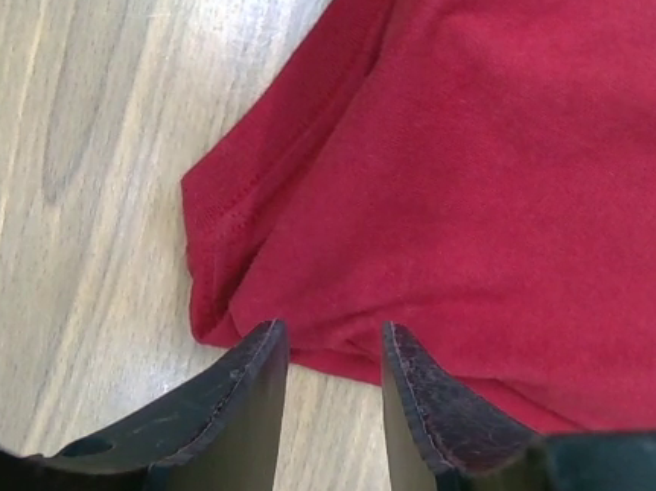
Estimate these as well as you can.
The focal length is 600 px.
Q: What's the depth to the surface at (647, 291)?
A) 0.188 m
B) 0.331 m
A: A
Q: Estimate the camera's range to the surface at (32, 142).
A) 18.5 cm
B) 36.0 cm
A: A
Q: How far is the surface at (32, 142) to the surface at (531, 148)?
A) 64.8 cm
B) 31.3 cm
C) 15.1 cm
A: C
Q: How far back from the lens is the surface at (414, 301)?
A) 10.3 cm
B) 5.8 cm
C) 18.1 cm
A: C
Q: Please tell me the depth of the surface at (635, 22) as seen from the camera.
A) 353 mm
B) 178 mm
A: B
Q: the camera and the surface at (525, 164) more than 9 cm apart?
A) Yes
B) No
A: A
